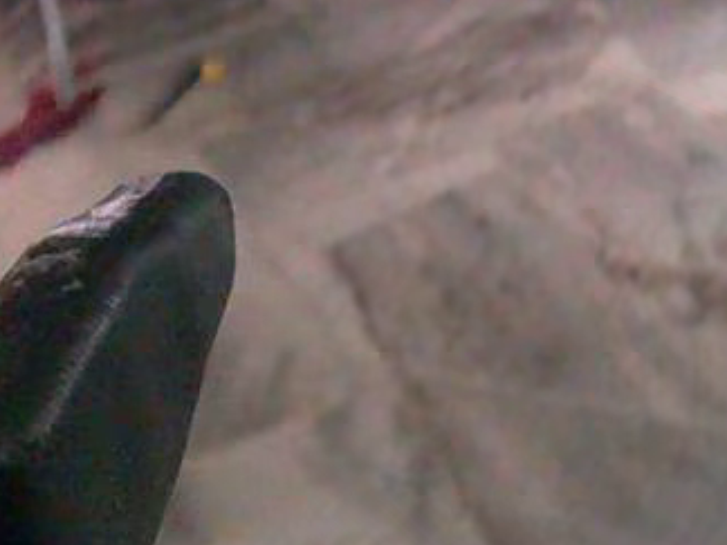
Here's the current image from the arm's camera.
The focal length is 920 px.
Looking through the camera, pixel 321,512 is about 39.2 inches away.
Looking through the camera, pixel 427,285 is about 47.1 inches away.
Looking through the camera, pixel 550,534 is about 36.9 inches away.
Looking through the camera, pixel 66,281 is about 2.9 inches away.
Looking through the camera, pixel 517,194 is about 51.0 inches away.
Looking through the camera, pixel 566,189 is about 50.7 inches away.
